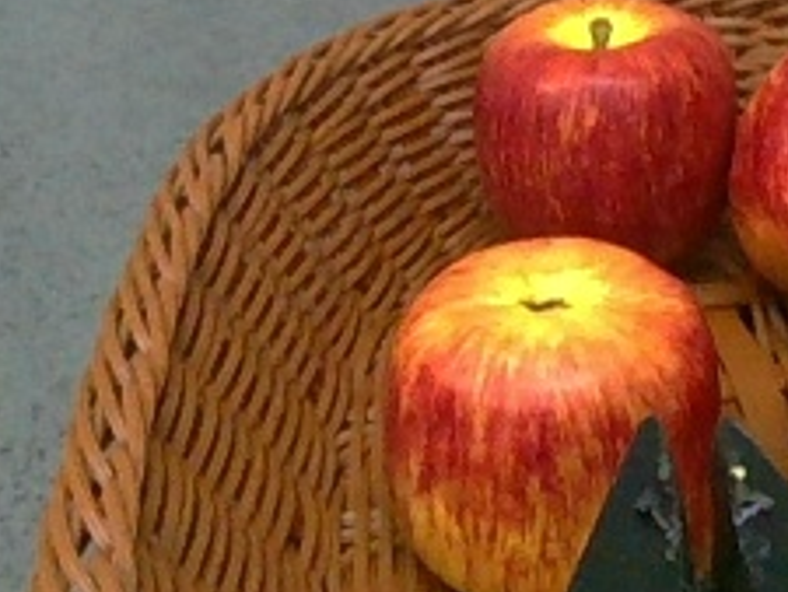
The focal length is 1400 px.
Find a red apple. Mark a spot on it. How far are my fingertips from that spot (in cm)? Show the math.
Where the fingertips would meet: pixel (658, 442), depth: about 10.2 cm
Red apple: pixel (600, 89), depth: about 33.0 cm
Forward = object depth - fingertip depth = 33.0 - 10.2 = 22.8 cm
Right of the fingertips: about 0.6 cm
Down from the fingertips: about -3.5 cm
Total distance = sqrt(forward^2 + right^2 + down^2) = sqrt(22.8^2 + 0.6^2 + (-3.5)^2) = 23.1 cm
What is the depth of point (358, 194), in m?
0.368
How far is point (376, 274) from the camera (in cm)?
36.7
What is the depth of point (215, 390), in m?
0.278
